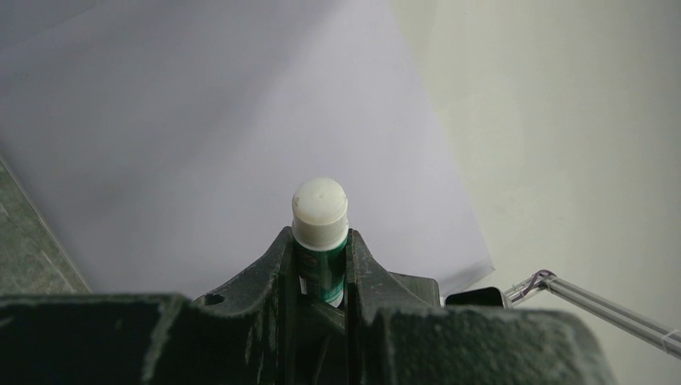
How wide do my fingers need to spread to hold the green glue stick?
1.8 centimeters

